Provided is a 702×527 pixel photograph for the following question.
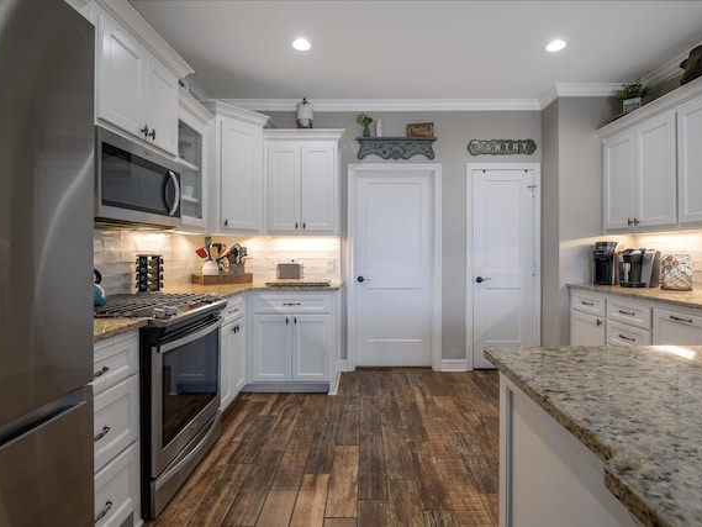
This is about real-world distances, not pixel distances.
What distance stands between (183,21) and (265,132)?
111cm

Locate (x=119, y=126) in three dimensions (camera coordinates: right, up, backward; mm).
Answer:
(-1189, 703, -1909)

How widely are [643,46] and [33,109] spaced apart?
373 centimetres

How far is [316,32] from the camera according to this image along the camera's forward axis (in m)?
2.60

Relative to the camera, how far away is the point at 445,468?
2066mm

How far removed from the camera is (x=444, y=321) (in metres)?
3.81

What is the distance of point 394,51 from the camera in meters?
2.81

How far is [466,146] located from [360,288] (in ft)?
6.14

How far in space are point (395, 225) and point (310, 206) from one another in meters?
0.96

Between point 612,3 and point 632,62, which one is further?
point 632,62

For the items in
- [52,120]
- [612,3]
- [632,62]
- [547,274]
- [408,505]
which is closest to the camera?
[52,120]

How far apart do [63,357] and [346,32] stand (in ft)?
8.46

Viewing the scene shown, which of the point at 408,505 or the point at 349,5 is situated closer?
the point at 408,505

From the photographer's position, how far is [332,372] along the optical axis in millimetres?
3155

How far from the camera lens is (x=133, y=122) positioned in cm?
204

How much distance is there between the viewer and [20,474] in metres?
0.92

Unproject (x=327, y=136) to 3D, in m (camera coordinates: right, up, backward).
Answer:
(-0.22, 1.21, -3.48)

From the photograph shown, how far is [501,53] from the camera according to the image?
9.29 feet

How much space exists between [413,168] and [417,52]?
1.17 metres

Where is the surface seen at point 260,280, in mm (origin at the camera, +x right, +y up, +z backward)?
(-942, -184, -3858)

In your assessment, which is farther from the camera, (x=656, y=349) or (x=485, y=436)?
(x=485, y=436)

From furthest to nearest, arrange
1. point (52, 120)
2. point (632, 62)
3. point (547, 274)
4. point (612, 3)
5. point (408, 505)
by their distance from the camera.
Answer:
point (547, 274) > point (632, 62) > point (612, 3) > point (408, 505) > point (52, 120)

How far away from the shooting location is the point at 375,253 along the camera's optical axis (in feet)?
12.8
